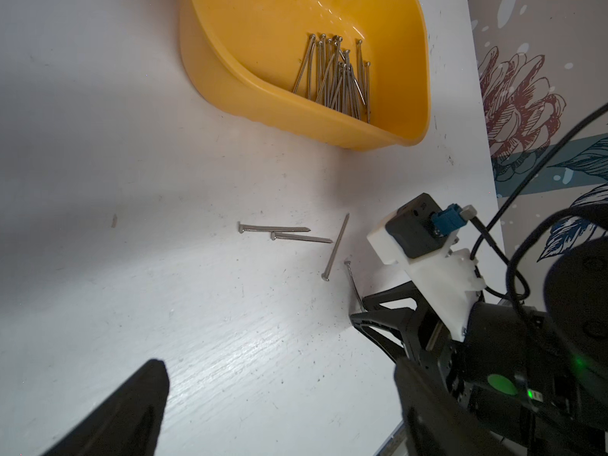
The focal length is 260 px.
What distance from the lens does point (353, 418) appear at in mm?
277

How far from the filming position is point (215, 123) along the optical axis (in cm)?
19.7

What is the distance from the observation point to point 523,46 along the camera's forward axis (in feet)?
1.831

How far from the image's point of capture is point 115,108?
0.155 metres

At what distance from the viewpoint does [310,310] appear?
0.813ft

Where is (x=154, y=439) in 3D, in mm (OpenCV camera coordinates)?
(-50, 67, 84)

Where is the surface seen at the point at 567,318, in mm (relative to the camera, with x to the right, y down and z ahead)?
(116, 37, 125)

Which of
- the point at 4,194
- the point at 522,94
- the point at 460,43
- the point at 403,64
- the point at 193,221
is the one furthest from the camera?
the point at 522,94

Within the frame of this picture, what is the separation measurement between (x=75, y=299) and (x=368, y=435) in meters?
0.303

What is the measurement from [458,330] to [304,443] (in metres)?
0.162

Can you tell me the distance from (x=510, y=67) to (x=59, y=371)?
82.4cm

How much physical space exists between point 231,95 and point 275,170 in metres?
0.076

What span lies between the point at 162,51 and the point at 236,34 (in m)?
0.066

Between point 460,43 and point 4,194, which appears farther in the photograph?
point 460,43

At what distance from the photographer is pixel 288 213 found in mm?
237

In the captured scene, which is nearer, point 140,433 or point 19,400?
point 140,433

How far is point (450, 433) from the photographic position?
0.069 metres

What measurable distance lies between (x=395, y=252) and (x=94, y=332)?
197 millimetres

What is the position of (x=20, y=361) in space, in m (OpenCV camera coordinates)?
(-0.148, 0.065, 0.124)

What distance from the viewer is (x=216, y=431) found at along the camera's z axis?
0.613 feet

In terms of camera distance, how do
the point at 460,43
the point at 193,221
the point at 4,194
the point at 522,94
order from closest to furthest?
the point at 4,194
the point at 193,221
the point at 460,43
the point at 522,94

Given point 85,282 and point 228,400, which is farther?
point 228,400

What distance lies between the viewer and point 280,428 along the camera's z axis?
8.71 inches
